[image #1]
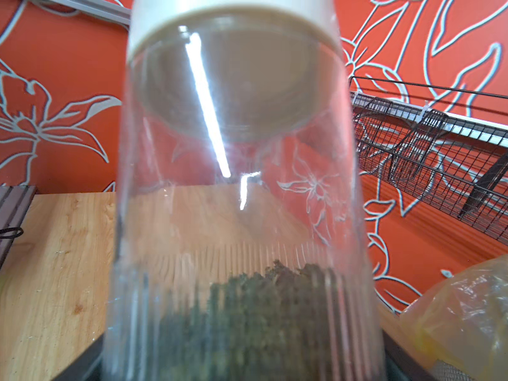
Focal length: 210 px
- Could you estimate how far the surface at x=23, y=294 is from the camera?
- Approximately 32.4 cm.
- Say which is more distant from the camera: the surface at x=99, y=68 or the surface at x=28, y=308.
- The surface at x=99, y=68.
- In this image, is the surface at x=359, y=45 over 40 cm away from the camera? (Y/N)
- Y.
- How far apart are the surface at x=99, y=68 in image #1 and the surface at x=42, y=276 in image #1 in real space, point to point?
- Approximately 44.7 cm.
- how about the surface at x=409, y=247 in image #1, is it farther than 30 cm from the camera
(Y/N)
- Y.
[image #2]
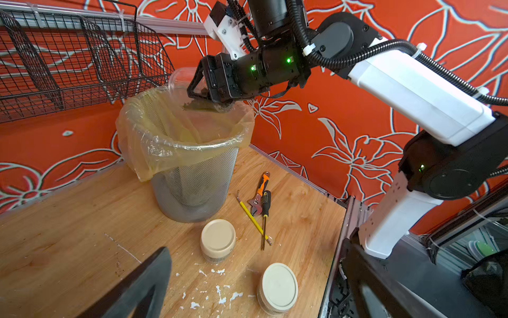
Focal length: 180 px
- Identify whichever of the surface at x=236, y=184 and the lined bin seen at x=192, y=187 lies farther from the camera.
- The surface at x=236, y=184.
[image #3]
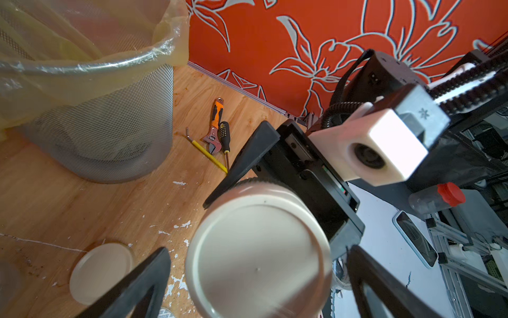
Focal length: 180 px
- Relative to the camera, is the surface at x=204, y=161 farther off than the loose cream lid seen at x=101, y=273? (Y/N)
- Y.
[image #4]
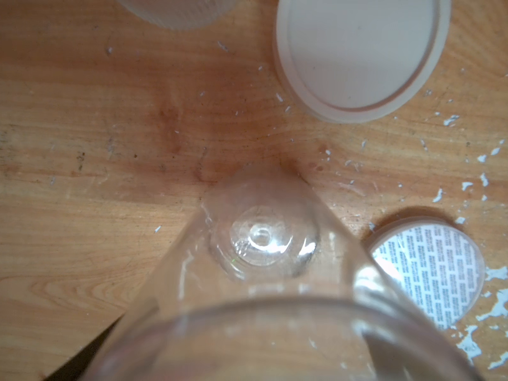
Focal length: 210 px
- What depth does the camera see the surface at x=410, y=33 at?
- Approximately 9.7 cm.
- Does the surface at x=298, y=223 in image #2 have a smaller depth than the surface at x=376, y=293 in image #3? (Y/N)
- N.
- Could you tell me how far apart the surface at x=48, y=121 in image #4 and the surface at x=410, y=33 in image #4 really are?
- Approximately 20.0 cm.
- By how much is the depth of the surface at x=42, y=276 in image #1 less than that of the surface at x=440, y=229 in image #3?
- 26.2 cm.
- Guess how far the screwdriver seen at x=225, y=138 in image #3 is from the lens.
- Approximately 50.2 cm.
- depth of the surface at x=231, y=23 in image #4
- Approximately 11.1 cm.
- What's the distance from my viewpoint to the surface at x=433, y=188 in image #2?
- Approximately 28.9 cm.
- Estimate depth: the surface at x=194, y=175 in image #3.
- Approximately 44.0 cm.
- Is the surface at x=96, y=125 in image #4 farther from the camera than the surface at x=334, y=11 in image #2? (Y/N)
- N.
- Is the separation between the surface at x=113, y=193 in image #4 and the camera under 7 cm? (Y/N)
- N.
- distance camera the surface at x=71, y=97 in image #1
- Approximately 50.1 cm.
